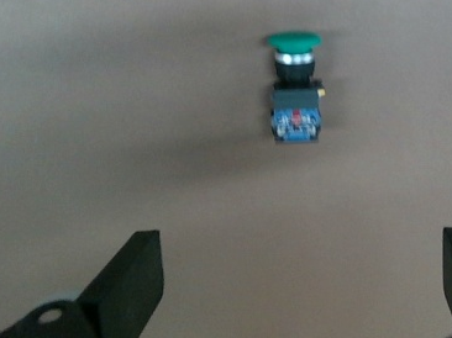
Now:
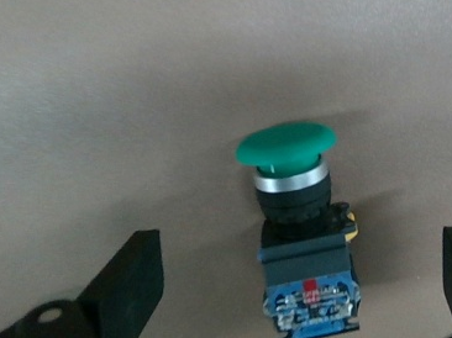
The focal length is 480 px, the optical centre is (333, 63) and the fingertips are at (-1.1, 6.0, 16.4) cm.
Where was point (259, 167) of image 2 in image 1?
[278, 49]
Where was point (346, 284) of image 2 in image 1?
[314, 115]
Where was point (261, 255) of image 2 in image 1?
[273, 93]
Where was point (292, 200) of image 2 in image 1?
[294, 68]
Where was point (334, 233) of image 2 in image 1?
[312, 89]
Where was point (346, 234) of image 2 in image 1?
[318, 91]
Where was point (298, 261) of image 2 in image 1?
[292, 99]
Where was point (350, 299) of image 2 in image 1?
[315, 123]
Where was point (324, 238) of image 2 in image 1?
[306, 90]
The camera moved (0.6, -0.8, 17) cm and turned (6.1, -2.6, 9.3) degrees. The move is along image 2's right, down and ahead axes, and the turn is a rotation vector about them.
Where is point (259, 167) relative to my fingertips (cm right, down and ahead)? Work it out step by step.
Match in image 1: (278, 49)
Lens distortion: small
Corrected for the turn = (278, 49) rotated by (-6.1, 2.6, -9.3) degrees = (302, 107)
Parallax in y = 107 − 167 = -60 px
Pixels from centre = 107 − 63 = 44 px
Depth = (focal length × move down − pixels from centre × move ahead) / parallax = (480 × (-0.8) − 44 × 17) / (-60) = (-384 − 748) / (-60) = -1132 / (-60) = 18.9 cm
Right of the camera = (x − centre x) × depth / focal length = (259 − 333) × 18.9 / 480 = -2.9 cm
Down from the camera = (y − centre y) × depth / focal length = (167 − 63) × 18.9 / 480 = 4.1 cm
Offset = (right, down, depth) − fingertips = (-2.9, 4.1, 18.9) − (-1.1, 6.0, 16.4) = (-1.8, -1.9, 2.5) cm
Would the fingertips close on that exact spot? no
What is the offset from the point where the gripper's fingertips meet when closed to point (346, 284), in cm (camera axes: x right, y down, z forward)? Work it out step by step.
Match in image 1: (314, 115)
Lens distortion: small
Corrected for the turn = (314, 115) rotated by (-6.1, 2.6, -9.3) degrees = (349, 168)
Parallax in y = 168 − 284 = -116 px
Pixels from centre = 168 − 63 = 105 px
Depth = (focal length × move down − pixels from centre × move ahead) / parallax = (480 × (-0.8) − 105 × 17) / (-116) = (-384 − 1785) / (-116) = -2169 / (-116) = 18.7 cm
Right of the camera = (x − centre x) × depth / focal length = (346 − 333) × 18.7 / 480 = 0.5 cm
Down from the camera = (y − centre y) × depth / focal length = (284 − 63) × 18.7 / 480 = 8.6 cm
Offset = (right, down, depth) − fingertips = (0.5, 8.6, 18.7) − (-1.1, 6.0, 16.4) = (1.6, 2.6, 2.3) cm
Would the fingertips close on that exact spot? no
